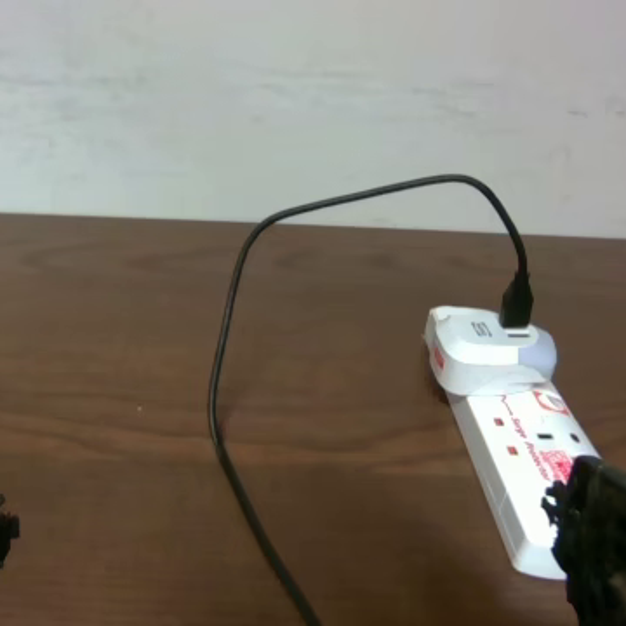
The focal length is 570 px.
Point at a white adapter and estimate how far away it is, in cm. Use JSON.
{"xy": [492, 362], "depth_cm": 32.6}
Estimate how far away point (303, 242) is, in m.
0.568
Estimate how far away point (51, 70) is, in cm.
53.4
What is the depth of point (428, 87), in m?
0.540
